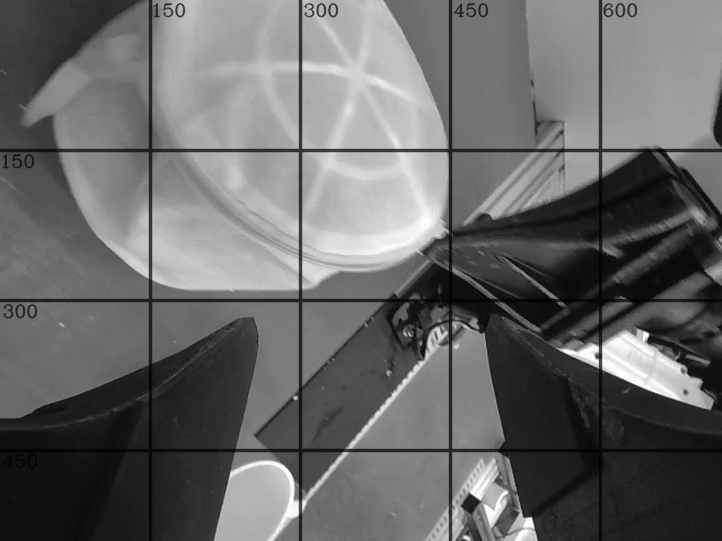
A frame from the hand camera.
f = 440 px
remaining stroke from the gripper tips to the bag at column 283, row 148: 7 cm
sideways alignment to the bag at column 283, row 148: 4 cm left
